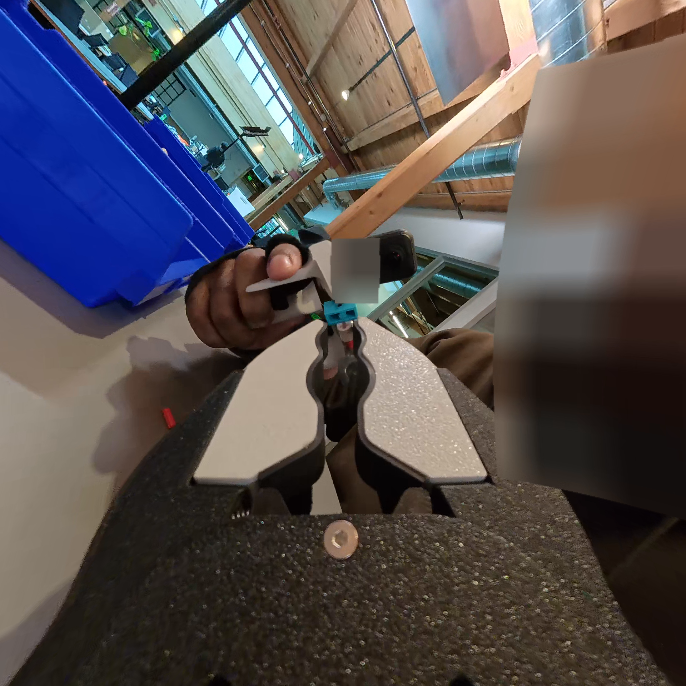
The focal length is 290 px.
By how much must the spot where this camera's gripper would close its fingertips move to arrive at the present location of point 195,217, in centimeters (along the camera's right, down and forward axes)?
(-18.4, -14.9, 21.8)

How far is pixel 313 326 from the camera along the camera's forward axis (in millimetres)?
119

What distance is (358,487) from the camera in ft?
1.11

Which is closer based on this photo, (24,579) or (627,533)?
(24,579)

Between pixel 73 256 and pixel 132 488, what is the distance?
0.21 metres

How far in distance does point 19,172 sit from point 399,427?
26.3 centimetres

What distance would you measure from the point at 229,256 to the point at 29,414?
153 mm

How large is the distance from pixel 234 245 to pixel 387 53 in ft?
13.89

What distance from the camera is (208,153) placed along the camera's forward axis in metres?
4.98

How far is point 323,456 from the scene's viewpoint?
76 mm

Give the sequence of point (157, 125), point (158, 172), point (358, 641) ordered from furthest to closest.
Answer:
point (157, 125) → point (158, 172) → point (358, 641)

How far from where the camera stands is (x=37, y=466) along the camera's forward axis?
120 mm

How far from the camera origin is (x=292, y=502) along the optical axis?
0.829 feet

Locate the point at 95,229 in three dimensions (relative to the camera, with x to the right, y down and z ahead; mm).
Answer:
(-163, -75, 190)

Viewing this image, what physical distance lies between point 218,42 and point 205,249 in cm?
714.6

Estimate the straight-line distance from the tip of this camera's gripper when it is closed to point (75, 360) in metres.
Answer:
0.16

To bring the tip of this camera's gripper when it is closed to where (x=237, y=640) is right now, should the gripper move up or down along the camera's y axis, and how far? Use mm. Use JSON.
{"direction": "down", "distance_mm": 50}

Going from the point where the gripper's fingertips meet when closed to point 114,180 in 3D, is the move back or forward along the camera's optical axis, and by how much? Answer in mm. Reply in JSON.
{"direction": "forward", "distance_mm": 36}

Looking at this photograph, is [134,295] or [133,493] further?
[134,295]

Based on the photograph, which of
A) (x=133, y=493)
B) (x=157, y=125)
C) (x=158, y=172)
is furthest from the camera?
(x=157, y=125)

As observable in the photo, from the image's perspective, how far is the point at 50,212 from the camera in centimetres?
18.3

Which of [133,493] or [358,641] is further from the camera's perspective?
[133,493]

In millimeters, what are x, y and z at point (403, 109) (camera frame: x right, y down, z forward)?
(756, -2927, 3614)

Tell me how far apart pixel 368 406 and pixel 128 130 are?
43.5 cm

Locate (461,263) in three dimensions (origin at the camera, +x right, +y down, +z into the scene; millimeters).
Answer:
(1255, -841, 3058)

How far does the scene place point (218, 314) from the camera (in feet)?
0.69

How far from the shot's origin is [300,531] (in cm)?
5.1
